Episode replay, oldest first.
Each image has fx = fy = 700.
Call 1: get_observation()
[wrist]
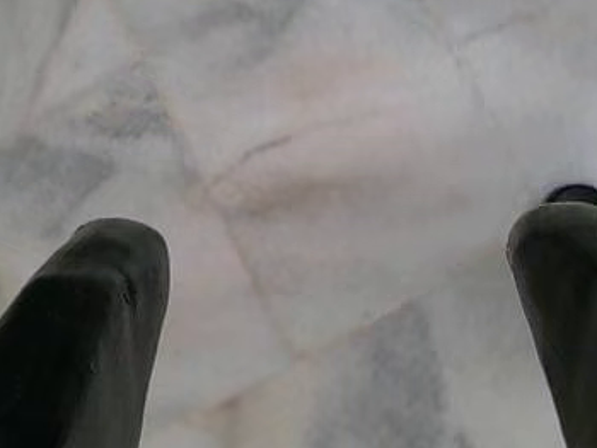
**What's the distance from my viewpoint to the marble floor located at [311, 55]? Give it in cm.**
About 67.5 centimetres

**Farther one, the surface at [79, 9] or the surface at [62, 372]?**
The surface at [79, 9]

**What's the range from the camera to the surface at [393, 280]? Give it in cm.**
About 67.1 centimetres

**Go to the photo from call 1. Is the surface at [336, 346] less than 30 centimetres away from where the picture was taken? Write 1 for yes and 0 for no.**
0

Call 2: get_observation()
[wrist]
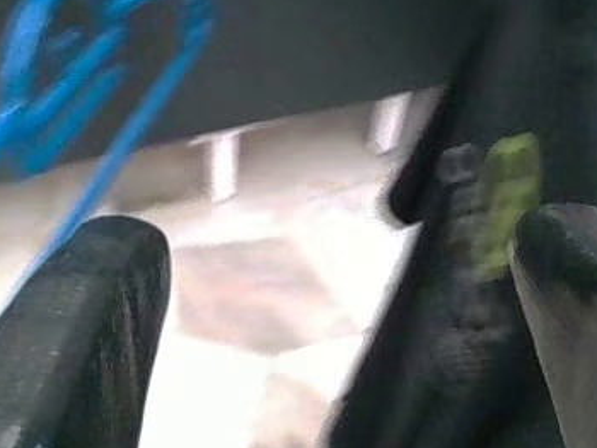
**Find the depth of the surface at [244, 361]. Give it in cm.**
About 107.2 centimetres

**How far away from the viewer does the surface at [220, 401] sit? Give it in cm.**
About 101.8 centimetres

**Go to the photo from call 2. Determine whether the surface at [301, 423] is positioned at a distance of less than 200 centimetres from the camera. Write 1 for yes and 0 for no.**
1

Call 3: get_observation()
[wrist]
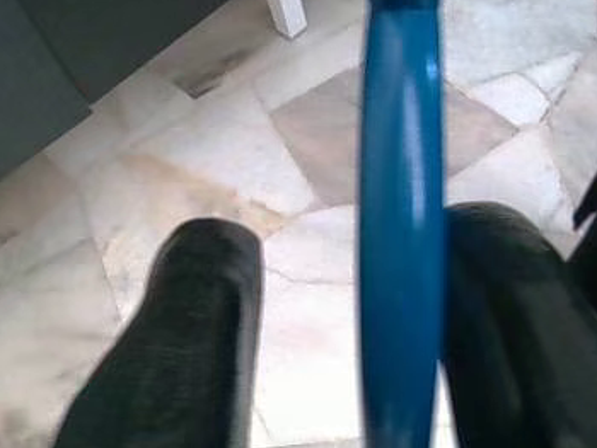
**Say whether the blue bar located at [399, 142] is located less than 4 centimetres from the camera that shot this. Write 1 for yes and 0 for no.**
0

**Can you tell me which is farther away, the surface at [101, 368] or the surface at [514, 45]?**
The surface at [514, 45]

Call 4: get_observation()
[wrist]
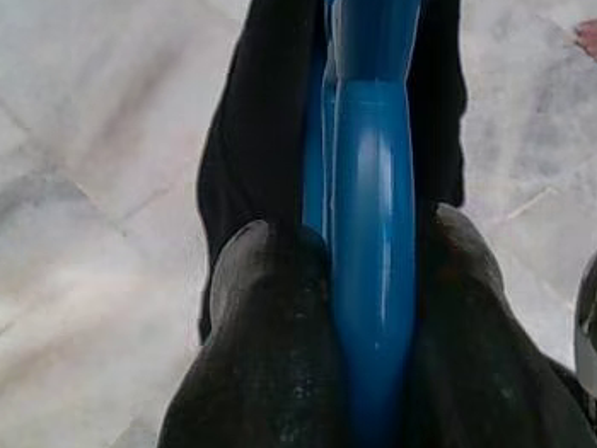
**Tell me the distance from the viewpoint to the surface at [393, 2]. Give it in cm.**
About 7.3 centimetres

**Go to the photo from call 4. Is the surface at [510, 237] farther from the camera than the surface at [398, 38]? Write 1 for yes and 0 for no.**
1

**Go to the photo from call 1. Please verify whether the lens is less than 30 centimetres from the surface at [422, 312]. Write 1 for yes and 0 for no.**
0

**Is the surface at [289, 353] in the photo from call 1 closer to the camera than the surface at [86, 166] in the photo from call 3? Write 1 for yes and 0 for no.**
1

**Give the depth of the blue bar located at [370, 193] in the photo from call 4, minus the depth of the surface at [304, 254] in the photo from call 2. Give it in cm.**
-118.4 centimetres

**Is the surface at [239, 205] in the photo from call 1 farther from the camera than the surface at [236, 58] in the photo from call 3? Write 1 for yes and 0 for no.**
0

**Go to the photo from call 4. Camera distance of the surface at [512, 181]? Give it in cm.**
About 91.1 centimetres

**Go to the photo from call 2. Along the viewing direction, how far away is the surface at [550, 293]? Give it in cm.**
About 9.0 centimetres

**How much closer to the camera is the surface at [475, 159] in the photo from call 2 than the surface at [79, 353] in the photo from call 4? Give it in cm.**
42.3 centimetres

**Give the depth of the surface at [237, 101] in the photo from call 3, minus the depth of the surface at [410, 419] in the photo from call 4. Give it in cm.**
100.9 centimetres

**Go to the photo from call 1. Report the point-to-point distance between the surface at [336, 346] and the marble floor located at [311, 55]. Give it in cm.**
About 28.6 centimetres

